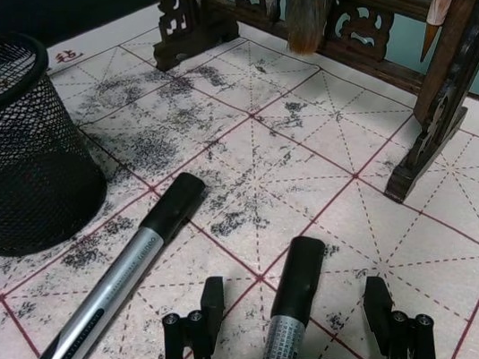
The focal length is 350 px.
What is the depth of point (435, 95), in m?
0.20
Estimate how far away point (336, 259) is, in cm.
20.4
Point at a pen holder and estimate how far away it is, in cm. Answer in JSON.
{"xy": [29, 149], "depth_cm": 17.3}
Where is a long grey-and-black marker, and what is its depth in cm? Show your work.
Location: (120, 278)
Edges: (101, 278), (126, 298)
Size in pixels = sqrt((126 - 101)^2 + (298 - 278)^2) = 32 px
Actual size ≈ 1.6 cm
Distance from the camera = focal length * actual size / size in pixels = 350 * 1.6 / 32 = 17.5 cm
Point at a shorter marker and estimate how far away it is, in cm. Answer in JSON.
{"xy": [294, 297], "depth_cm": 17.1}
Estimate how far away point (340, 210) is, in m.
0.23
